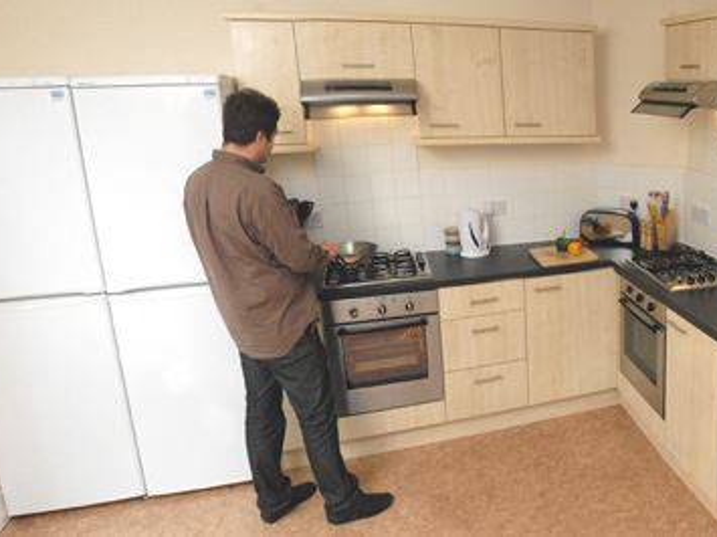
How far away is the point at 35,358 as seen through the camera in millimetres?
2805

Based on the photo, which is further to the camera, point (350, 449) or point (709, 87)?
point (350, 449)

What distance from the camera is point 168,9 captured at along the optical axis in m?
3.09

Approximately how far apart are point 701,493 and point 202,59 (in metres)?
2.86

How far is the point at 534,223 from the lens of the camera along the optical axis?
3579mm

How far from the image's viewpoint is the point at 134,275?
108 inches

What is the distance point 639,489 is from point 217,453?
1.81 meters

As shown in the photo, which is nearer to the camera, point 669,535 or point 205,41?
point 669,535

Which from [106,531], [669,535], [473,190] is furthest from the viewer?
[473,190]

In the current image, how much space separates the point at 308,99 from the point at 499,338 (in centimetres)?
138

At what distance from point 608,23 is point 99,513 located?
3.33 metres

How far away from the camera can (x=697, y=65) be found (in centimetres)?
259

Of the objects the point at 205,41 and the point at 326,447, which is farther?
the point at 205,41

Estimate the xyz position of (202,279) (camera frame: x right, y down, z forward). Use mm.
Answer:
(-621, 44, 2768)

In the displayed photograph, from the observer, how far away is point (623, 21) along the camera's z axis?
324 cm

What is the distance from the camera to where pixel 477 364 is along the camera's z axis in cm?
311

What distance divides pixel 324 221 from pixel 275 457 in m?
1.21

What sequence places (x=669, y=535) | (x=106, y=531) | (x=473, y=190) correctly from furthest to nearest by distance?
(x=473, y=190) → (x=106, y=531) → (x=669, y=535)

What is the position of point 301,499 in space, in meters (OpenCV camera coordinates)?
(-0.24, 1.00, 2.91)

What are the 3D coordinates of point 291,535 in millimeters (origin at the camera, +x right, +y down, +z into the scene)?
(-259, 1064, 2691)

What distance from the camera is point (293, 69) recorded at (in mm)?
2921

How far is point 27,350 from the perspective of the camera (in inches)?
110

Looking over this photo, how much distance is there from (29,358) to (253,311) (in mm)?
1009
